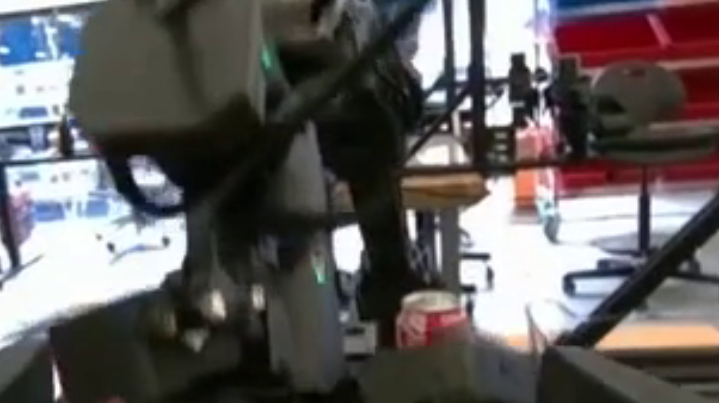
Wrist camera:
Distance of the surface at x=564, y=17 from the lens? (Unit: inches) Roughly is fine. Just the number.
166
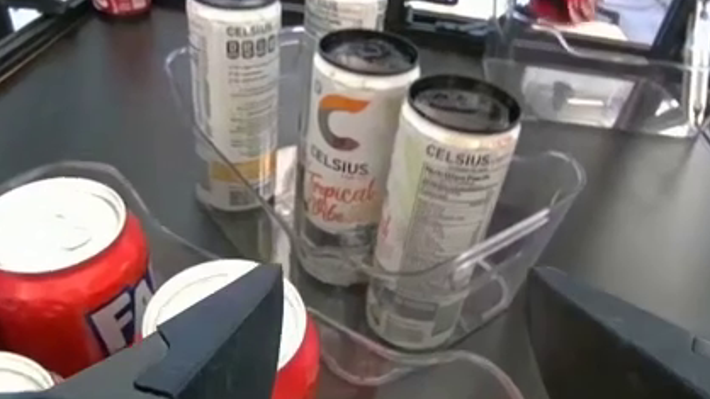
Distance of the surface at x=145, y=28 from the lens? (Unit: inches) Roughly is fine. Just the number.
26
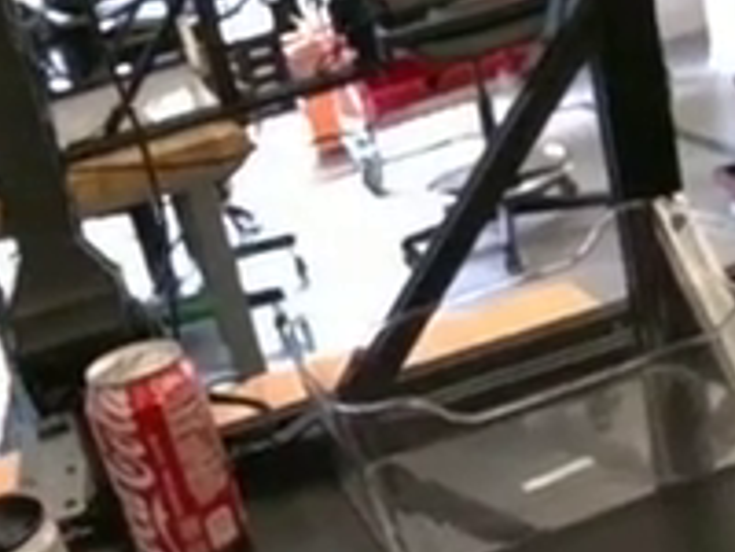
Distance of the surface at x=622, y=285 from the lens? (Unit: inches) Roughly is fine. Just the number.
32
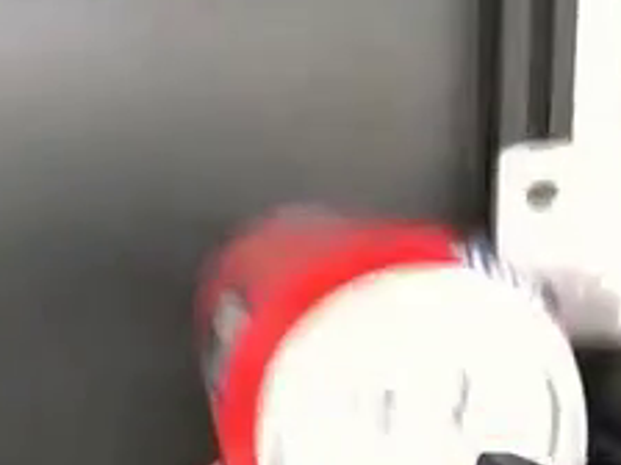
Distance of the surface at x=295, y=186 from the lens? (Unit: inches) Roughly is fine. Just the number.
11
